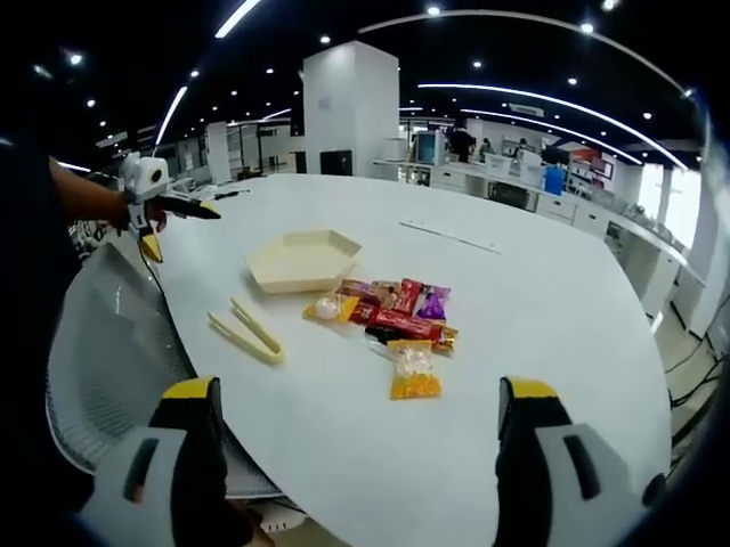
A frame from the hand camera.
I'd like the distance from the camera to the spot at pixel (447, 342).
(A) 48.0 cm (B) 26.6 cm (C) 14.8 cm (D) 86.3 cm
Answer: B
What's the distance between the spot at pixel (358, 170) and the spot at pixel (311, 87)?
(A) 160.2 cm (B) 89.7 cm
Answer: A
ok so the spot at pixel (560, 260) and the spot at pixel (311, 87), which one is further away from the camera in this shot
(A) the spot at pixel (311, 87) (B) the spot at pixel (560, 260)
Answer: A
